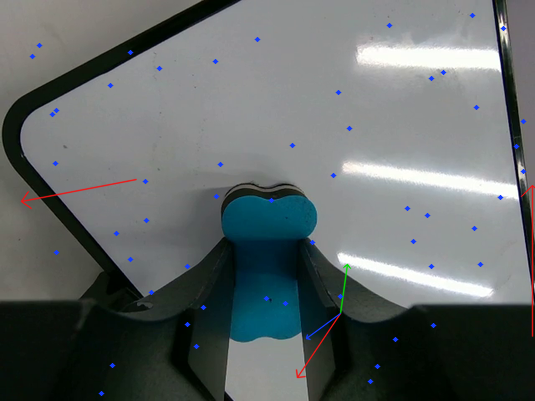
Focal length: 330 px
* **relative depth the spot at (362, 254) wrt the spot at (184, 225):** 3 centimeters
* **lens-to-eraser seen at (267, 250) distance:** 14 centimeters
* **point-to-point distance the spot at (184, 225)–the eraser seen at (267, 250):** 4 centimeters
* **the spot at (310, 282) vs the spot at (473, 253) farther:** The spot at (473, 253)
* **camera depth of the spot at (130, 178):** 13 centimeters
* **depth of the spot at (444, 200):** 17 centimeters
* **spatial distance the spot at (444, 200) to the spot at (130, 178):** 15 centimeters
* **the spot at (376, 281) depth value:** 17 centimeters
